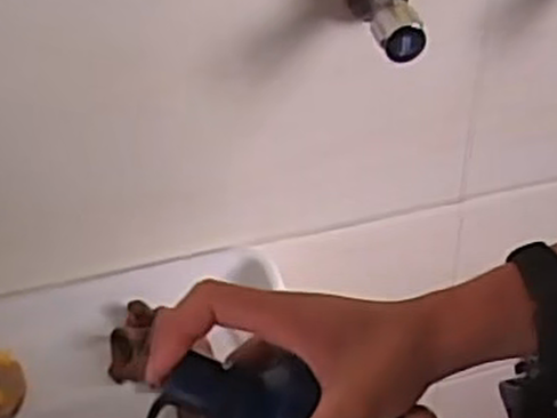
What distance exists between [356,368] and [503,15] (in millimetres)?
413

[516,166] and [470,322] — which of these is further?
[516,166]

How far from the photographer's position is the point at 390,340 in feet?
1.421

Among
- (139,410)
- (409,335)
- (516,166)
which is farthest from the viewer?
(516,166)

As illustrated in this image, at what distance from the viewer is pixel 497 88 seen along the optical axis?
79.0 centimetres

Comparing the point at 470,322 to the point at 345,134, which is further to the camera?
the point at 345,134

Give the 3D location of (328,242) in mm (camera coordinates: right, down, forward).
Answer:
(48, 33, 859)

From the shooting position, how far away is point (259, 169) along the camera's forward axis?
786 mm

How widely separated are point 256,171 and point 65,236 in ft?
0.547

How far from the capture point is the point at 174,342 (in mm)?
469

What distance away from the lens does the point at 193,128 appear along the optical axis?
0.746 m

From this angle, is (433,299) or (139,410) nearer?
(433,299)

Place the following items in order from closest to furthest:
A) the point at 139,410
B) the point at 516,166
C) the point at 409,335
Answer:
the point at 409,335 < the point at 139,410 < the point at 516,166

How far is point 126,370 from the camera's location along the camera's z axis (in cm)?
77.0

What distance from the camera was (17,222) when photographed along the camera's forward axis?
2.511ft

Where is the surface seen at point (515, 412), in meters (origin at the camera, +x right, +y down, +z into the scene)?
(0.140, 0.121, 0.504)

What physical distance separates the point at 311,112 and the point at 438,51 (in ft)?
0.387

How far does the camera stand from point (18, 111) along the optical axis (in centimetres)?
70.4

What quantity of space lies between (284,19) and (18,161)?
0.233 metres

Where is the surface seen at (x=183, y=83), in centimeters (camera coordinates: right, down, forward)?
(-7.1, -9.5, 71.9)

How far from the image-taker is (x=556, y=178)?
898mm

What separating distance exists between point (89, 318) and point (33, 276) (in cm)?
5.7

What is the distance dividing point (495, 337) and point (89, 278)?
1.458ft
